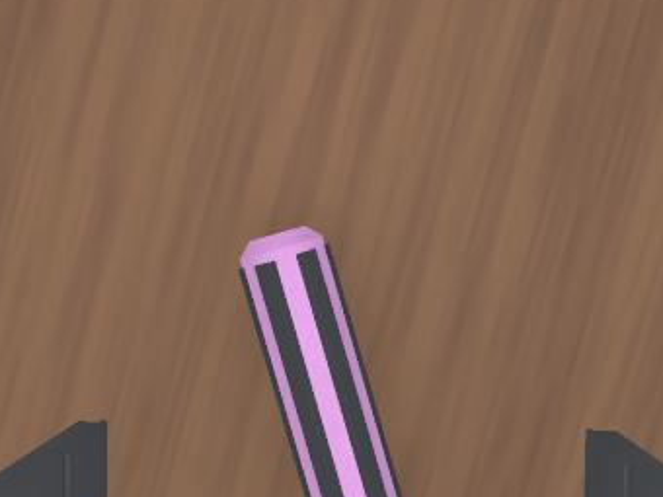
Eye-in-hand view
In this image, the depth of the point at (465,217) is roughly 15.5 cm.
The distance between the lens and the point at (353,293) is 15.6 cm.
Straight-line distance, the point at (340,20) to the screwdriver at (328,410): 8.5 cm.
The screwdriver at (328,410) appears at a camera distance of 13.9 cm.
